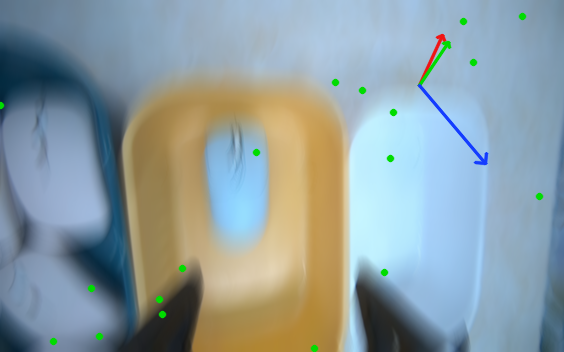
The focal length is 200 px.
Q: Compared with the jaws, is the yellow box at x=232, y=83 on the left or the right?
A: left
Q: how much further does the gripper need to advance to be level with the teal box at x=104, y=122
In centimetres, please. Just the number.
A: 5.9
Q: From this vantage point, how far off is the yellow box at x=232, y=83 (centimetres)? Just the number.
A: 13.8
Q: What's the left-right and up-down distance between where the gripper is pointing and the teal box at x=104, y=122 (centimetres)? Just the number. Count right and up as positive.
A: -10.8, 5.9
